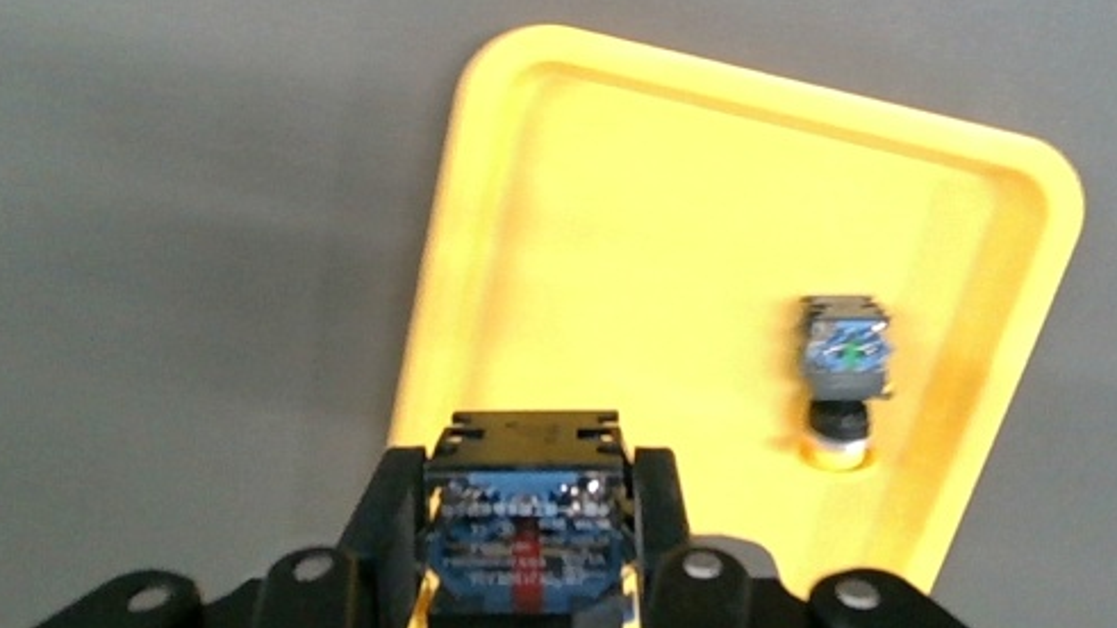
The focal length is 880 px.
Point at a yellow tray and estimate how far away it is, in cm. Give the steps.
Pixel: (644, 205)
Edges: (427, 248), (1013, 389)
Size in the image = sqrt((1013 - 427)^2 + (389 - 248)^2) = 603 px
Real size ≈ 26.6 cm
Distance = focal length * real size / size in the image = 880 * 26.6 / 603 = 38.8 cm
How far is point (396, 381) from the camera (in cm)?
42.6
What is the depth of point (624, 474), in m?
0.148
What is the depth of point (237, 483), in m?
0.446
